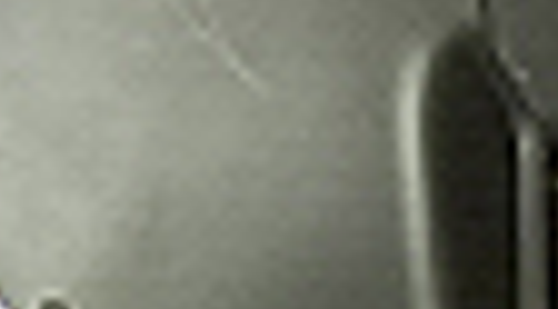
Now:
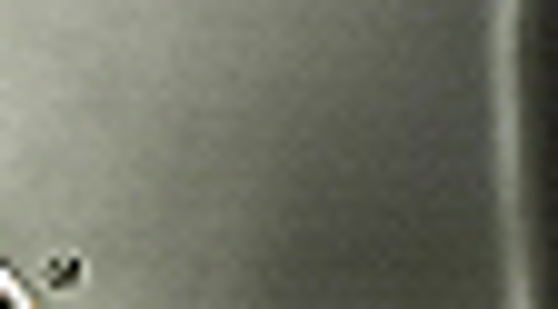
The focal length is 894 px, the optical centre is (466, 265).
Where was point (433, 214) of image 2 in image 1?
[357, 261]
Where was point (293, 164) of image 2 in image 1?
[241, 223]
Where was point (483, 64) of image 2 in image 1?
[393, 141]
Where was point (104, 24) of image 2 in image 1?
[89, 116]
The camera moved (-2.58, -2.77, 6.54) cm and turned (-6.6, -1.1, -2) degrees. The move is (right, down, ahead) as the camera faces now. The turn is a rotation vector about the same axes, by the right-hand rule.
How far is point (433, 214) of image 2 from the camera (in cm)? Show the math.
Match in image 1: (357, 261)
Lens distortion: small
Without the rotation = (357, 261) rotated by (6.6, 1.1, 2) degrees = (376, 154)
Disparity in y = 154 - 214 = -60 px
Pixels from centre = 154 - 265 = -111 px
Depth = (focal length × move down - pixels from centre × move ahead) / disparity = (894 × (-2.77) - (-111) × 6.54) / (-60) = (-2476.38 - (-725.94)) / (-60) = -1750.44 / (-60) = 29.2 cm
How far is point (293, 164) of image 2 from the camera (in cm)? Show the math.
Match in image 1: (241, 223)
Lens distortion: small
Without the rotation = (241, 223) rotated by (6.6, 1.1, 2) degrees = (260, 112)
Disparity in y = 112 - 164 = -52 px
Pixels from centre = 112 - 265 = -153 px
Depth = (focal length × move down - pixels from centre × move ahead) / disparity = (894 × (-2.77) - (-153) × 6.54) / (-52) = (-2476.38 - (-1000.62)) / (-52) = -1475.76 / (-52) = 28.4 cm
